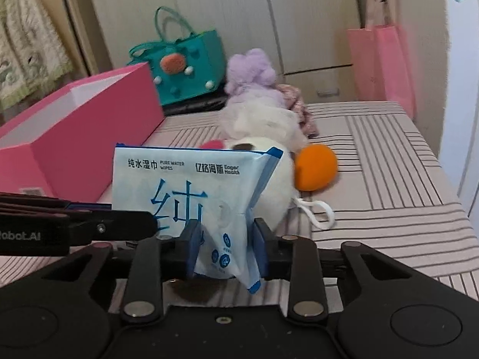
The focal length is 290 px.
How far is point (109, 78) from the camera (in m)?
0.501
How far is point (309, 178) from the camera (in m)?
0.252
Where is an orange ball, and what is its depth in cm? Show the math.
Position in the image: (316, 163)
Edges: (316, 143), (316, 190)
Span in the image = 190 − 143 = 47 px
Actual span ≈ 4.3 cm
Distance = focal length × actual span / span in the image = 290 × 4.3 / 47 = 26.5 cm
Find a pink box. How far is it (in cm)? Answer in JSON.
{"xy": [55, 149], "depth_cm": 27.1}
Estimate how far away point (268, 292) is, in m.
0.184
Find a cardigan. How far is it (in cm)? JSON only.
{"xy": [10, 50], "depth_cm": 91.4}
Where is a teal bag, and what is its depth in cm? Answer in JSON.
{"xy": [202, 73], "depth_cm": 95.5}
